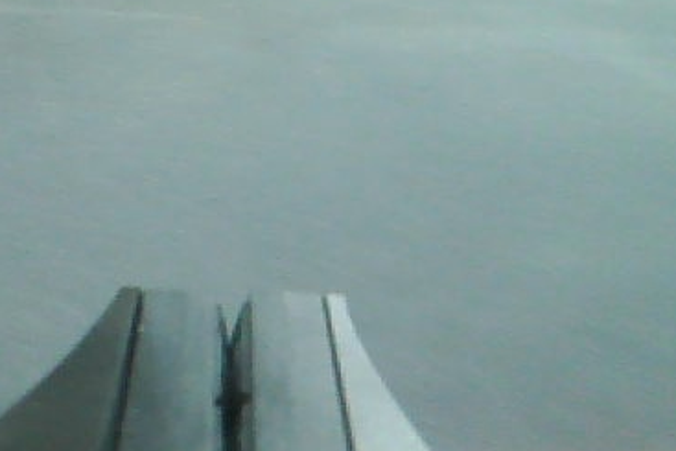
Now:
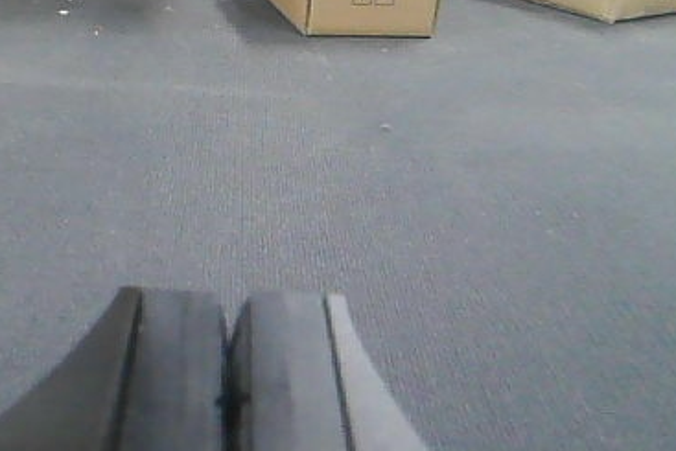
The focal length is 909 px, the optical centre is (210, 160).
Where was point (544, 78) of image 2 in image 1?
[400, 5]
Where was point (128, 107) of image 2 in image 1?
[53, 27]
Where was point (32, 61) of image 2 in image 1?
out of view
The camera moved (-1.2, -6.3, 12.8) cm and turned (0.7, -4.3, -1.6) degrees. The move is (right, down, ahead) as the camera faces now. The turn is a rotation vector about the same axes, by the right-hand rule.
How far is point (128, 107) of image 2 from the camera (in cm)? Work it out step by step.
In image 1: (53, 27)
Lens distortion: small
Without the rotation = (53, 27) rotated by (-0.7, 4.3, 1.6) degrees = (126, 36)
Shift in y = 36 - 107 = -71 px
Pixels from centre = 36 - 160 = -124 px
Depth = (focal length · move down - pixels from centre · move ahead) / shift = (909 · (-6.3) - (-124) · 12.8) / (-71) = (-5726.7 - (-1587.2)) / (-71) = -4139.5 / (-71) = 58.3 cm
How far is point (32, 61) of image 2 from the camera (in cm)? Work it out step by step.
In image 1: out of view, so can't triangulate
Depth by eye ≈ 65.7 cm
